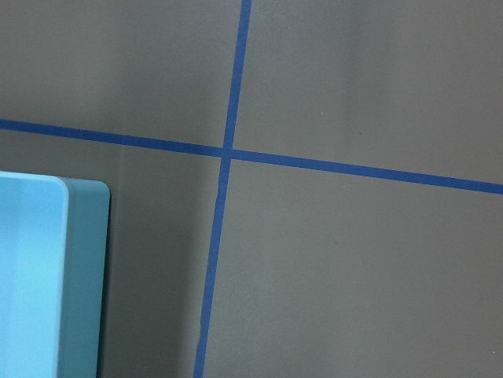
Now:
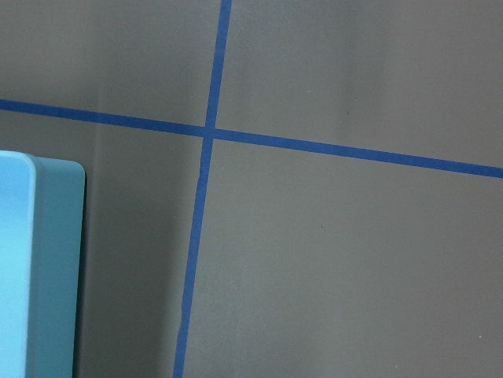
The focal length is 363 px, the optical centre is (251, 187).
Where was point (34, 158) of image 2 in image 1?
[66, 181]
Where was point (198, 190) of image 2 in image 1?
[216, 208]
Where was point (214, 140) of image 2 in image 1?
[232, 160]
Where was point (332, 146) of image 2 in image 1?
[345, 165]
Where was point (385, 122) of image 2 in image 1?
[397, 141]
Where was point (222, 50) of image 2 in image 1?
[239, 75]
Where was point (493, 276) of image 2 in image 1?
out of view
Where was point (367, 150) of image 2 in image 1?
[379, 168]
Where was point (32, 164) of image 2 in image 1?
[65, 187]
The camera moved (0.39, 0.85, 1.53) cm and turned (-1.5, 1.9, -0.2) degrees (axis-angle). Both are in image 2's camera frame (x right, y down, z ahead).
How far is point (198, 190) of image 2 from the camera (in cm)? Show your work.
In image 1: (216, 208)
Lens distortion: small
With the camera's turn undone = (216, 208) rotated by (1.5, -1.9, 0.2) degrees = (204, 198)
Disparity in y = 198 - 190 = 8 px, too small to triangulate
Estimated depth ≈ 37.0 cm
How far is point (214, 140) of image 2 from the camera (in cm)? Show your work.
In image 1: (232, 160)
Lens distortion: small
With the camera's turn undone = (232, 160) rotated by (1.5, -1.9, 0.2) degrees = (220, 150)
Disparity in y = 150 - 140 = 10 px
Pixels from centre = 150 - 187 = -37 px
Depth = (focal length * move down - pixels from centre * move ahead) / disparity = (363 * 0.85 - (-37) * 1.53) / 10 = (308.55 - (-56.61)) / 10 = 365.16 / 10 = 36.5 cm
